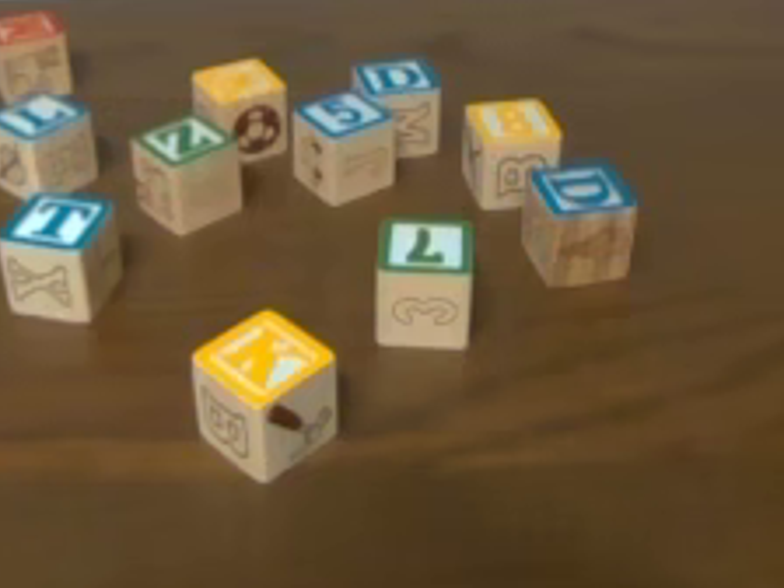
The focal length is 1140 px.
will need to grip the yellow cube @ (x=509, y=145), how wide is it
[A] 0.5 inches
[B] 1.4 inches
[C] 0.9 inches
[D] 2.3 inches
B
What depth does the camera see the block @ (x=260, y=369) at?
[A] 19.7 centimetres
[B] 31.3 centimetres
B
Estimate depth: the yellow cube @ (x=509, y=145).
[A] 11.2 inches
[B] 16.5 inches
B
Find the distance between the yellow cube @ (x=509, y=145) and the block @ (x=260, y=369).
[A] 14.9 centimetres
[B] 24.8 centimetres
A
